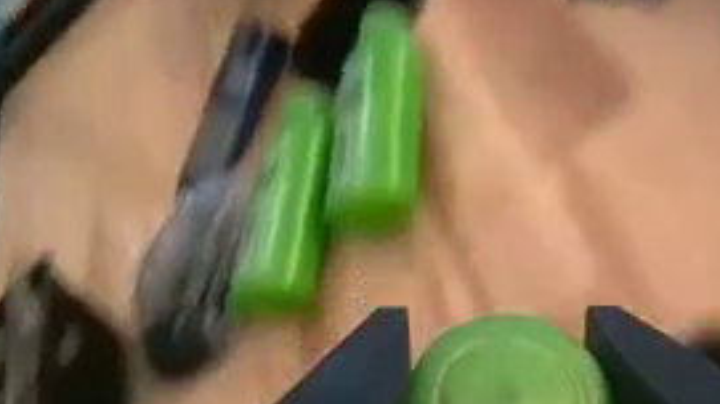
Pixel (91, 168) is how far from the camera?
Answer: Somewhere near 55 centimetres.
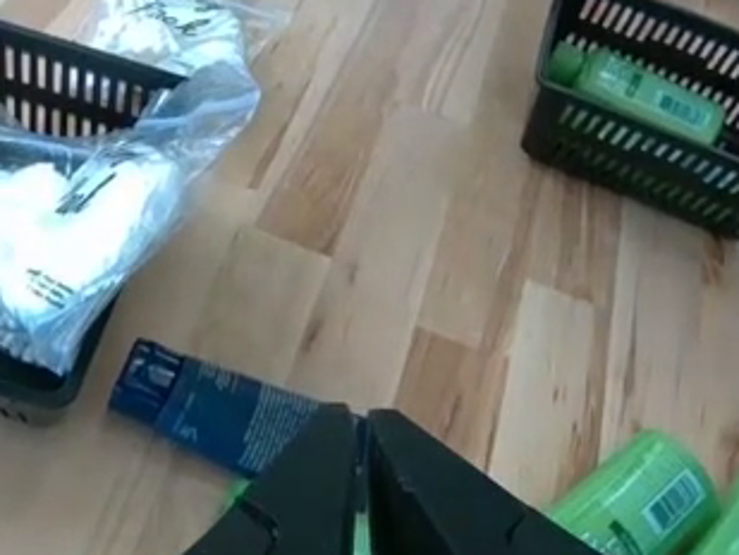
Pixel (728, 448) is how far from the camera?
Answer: Somewhere near 35 centimetres.
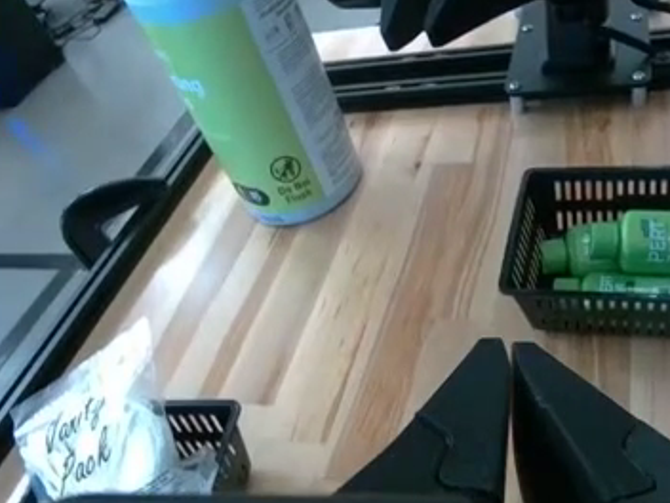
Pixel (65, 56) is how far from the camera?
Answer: Somewhere near 390 centimetres.
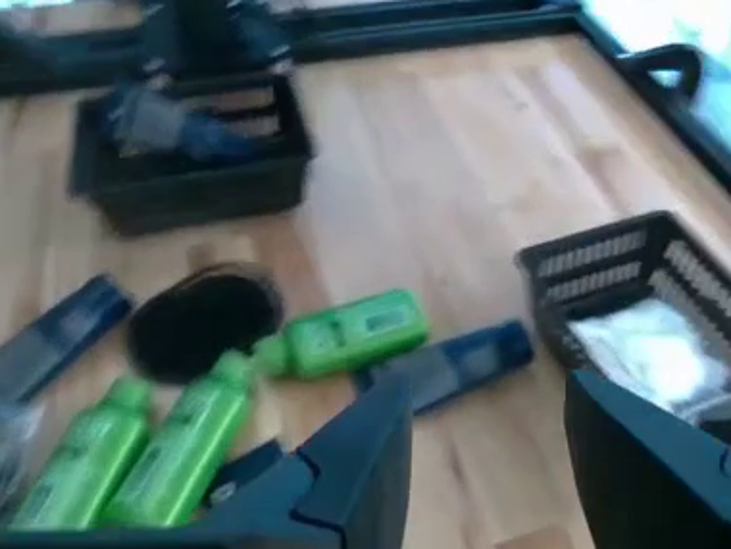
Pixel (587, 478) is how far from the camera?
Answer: Somewhere near 9 centimetres.
